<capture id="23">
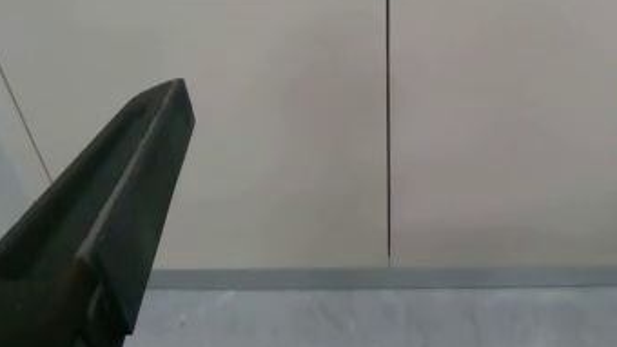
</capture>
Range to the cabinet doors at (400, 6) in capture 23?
Approximately 54.3 centimeters.
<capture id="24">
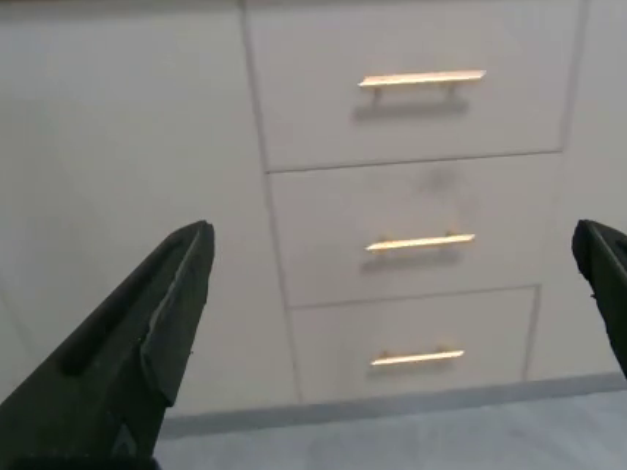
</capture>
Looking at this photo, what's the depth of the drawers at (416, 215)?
The depth is 69.3 centimeters.
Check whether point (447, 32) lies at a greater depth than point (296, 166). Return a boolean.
False
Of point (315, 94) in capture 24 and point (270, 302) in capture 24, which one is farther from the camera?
My answer is point (270, 302) in capture 24.
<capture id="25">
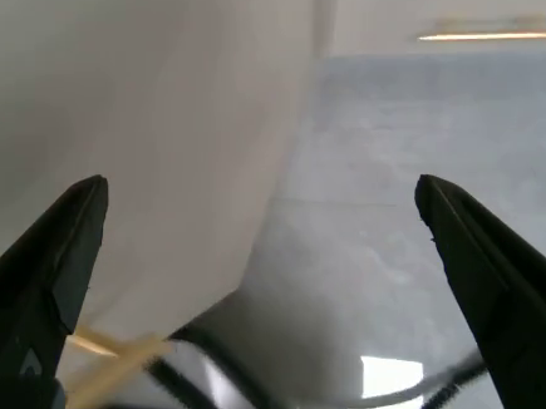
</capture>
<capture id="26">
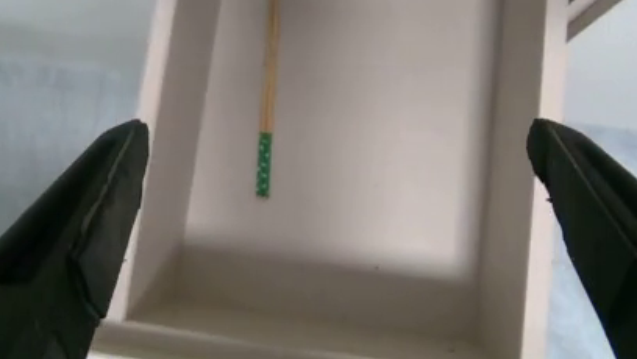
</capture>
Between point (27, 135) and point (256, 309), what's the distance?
approx 68.9 centimeters
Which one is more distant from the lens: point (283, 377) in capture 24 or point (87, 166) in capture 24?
Point (283, 377) in capture 24 is deeper.
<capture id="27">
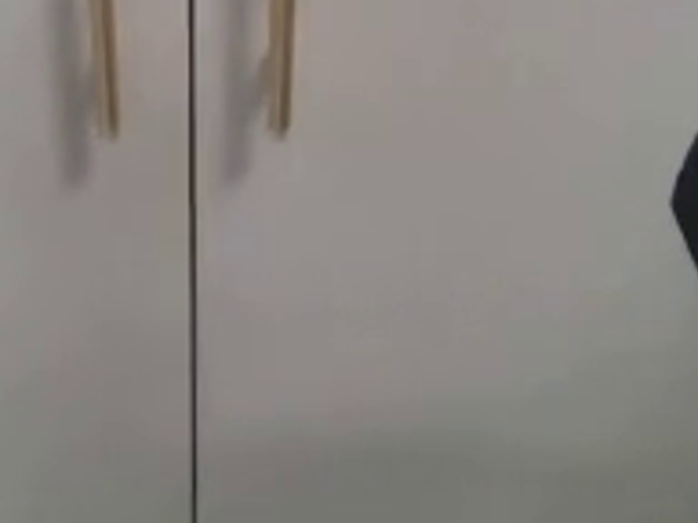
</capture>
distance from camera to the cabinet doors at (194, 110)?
57.7 centimeters.
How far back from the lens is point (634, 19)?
Roughly 57.8 centimeters from the viewpoint.
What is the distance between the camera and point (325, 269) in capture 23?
Looks like 80.6 centimeters.
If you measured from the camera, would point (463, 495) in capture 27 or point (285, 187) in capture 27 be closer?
Point (285, 187) in capture 27 is the nearer one.
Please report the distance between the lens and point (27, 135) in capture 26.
Approximately 96.8 centimeters.
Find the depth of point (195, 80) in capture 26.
It's roughly 53.8 centimeters from the lens.
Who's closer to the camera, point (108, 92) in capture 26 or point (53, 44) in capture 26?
Going with point (53, 44) in capture 26.
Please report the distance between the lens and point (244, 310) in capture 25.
Maybe 76.4 centimeters.
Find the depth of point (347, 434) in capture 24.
About 88.1 centimeters from the camera.
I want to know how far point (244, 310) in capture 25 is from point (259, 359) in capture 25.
~9.1 centimeters
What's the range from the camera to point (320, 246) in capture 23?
Depth: 77.6 centimeters.
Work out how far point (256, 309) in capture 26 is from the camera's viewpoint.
About 54.9 centimeters from the camera.
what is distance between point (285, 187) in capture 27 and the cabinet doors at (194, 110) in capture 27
They're about 6.6 centimeters apart.
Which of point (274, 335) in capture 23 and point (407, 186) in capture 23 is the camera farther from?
Point (274, 335) in capture 23.
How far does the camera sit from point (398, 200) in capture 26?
That's 56.4 centimeters.
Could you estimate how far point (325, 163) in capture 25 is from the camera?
Maybe 77.8 centimeters.
